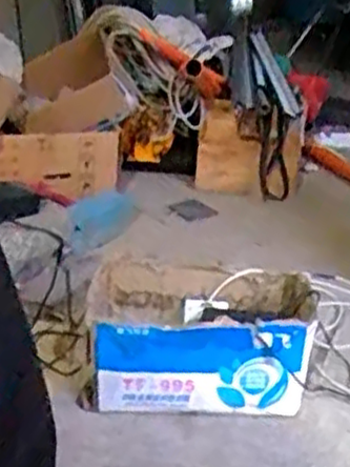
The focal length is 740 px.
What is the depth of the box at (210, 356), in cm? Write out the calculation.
Edge pixels: (88, 336), (314, 336)
Actual size ≈ 38.8 cm
Apparent size = 314 - 88 = 226 px
Depth = focal length × actual size / apparent size = 740 × 38.8 / 226 = 127.0 cm
